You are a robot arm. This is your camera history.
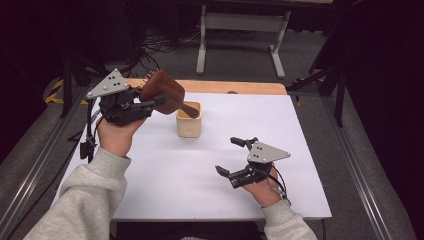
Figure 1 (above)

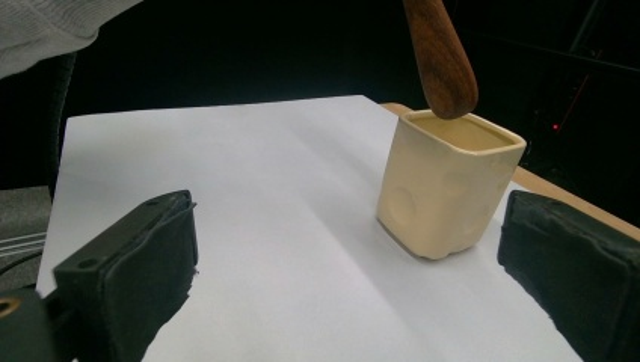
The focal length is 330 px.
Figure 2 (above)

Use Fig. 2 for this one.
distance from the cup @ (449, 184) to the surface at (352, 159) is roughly 202mm
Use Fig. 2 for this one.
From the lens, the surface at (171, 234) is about 76mm away.
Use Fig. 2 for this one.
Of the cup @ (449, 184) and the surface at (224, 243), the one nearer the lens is the cup @ (449, 184).
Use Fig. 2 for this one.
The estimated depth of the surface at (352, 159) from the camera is 433mm.
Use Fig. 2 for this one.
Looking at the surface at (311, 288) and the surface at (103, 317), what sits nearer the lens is the surface at (103, 317).
